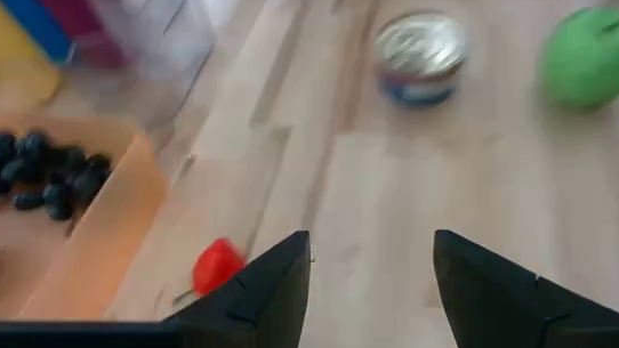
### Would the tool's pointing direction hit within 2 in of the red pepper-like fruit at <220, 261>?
no

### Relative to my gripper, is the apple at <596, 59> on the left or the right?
right

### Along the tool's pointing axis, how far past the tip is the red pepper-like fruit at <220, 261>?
4.4 in

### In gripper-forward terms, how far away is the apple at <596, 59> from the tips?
8.0 in

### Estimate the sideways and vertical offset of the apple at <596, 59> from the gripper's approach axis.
right 7.4 in / up 1.8 in

